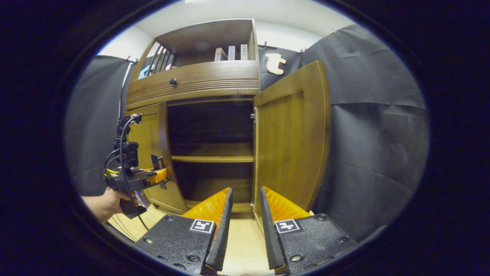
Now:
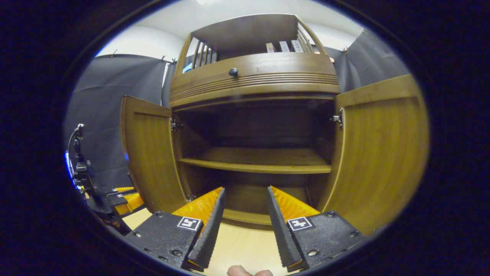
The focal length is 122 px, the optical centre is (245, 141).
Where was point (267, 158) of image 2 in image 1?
[203, 151]
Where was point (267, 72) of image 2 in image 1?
[201, 80]
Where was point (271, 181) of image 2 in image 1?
[216, 174]
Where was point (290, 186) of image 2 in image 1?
[234, 177]
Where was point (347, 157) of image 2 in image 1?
[260, 147]
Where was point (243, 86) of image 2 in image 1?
[180, 93]
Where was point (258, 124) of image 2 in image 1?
[200, 122]
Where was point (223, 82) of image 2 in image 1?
[166, 89]
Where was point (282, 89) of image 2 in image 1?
[208, 94]
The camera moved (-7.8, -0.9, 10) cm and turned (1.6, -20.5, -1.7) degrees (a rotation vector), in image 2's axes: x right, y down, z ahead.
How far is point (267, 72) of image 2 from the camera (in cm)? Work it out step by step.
Same point in image 1: (201, 80)
Lens distortion: too large to triangulate
Depth ≈ 28.7 cm
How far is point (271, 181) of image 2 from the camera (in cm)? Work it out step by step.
Same point in image 1: (216, 174)
Lens distortion: too large to triangulate
Depth ≈ 74.2 cm
